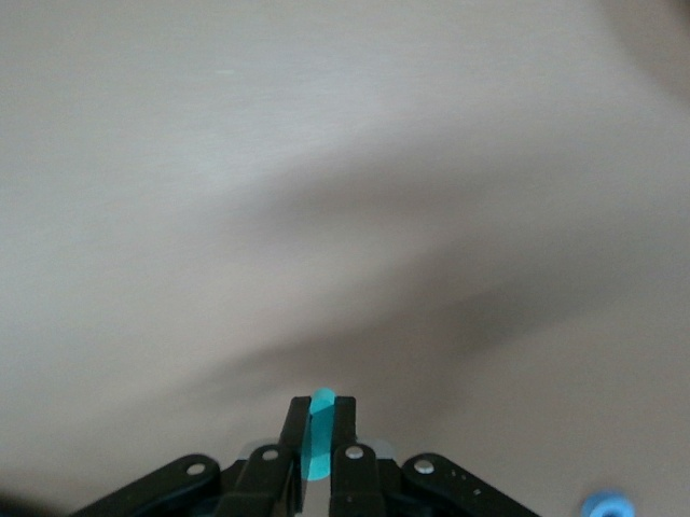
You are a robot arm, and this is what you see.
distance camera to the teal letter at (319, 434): 151 millimeters
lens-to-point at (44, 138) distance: 184 millimeters
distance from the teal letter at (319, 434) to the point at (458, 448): 105 millimeters
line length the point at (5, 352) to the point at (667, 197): 328 millimeters
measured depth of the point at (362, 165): 186 millimeters
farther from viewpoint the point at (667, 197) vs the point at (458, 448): the point at (458, 448)
